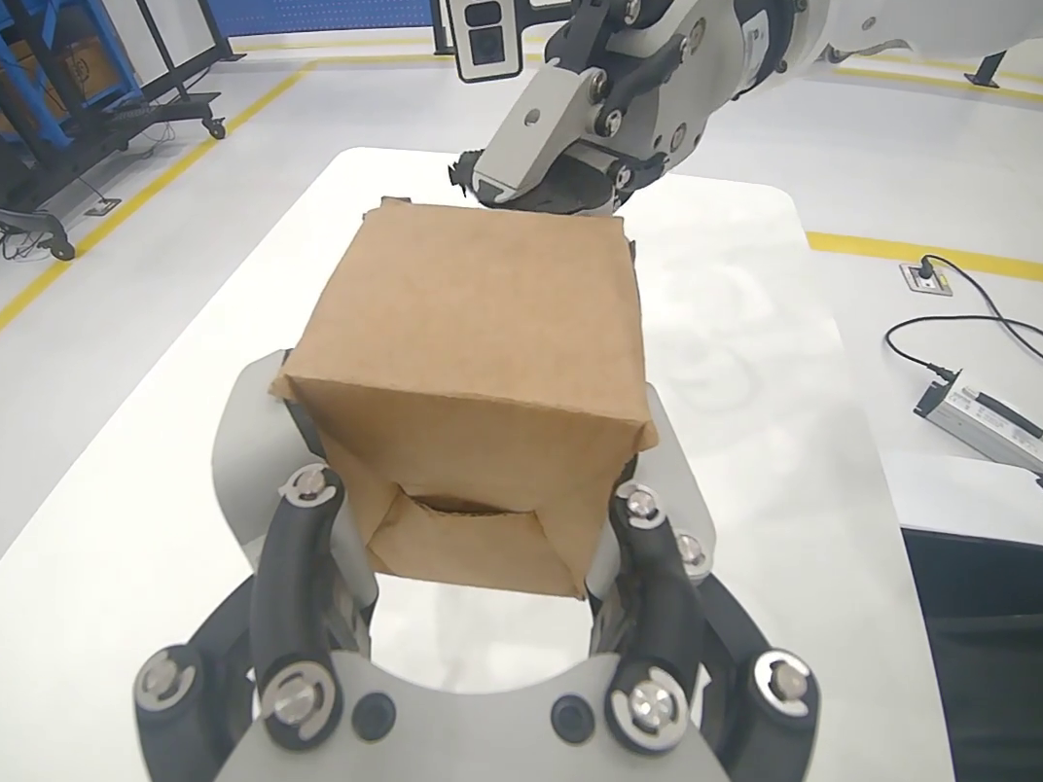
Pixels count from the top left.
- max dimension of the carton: 4 inches
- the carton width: 3 inches
